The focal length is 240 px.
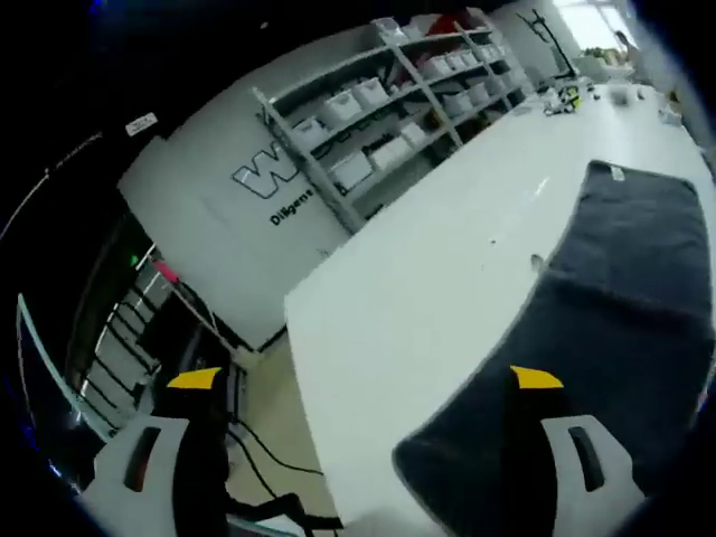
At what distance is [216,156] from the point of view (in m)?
1.923

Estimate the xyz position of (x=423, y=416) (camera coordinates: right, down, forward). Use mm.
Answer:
(78, 191, 254)

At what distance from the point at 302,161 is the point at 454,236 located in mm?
2155

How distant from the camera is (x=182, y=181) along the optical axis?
1.745m

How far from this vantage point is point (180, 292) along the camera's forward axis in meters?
1.789

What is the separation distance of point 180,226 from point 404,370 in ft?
8.028

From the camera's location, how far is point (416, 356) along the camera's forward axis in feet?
1.119

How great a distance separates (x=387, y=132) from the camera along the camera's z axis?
2536mm

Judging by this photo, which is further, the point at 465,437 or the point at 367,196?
the point at 367,196

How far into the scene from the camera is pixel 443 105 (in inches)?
96.82

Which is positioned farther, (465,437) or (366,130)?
(366,130)

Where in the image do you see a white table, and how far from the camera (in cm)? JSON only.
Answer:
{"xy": [414, 302], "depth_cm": 43.9}

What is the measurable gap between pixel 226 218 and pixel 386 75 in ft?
8.509

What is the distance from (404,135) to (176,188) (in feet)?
8.086

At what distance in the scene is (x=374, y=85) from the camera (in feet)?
5.662

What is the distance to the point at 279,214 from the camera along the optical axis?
7.624 ft

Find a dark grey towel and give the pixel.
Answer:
(610, 324)

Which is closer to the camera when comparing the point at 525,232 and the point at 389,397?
the point at 389,397

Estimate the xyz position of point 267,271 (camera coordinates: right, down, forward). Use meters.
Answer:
(-0.971, 0.036, 2.311)
